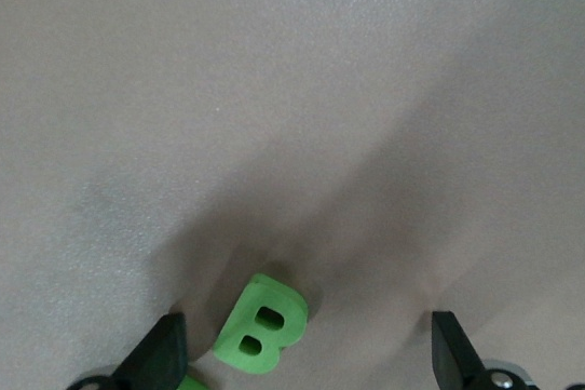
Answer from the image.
Is the width of the small green letter near [267, 320] above 1 cm? Return a boolean.
true

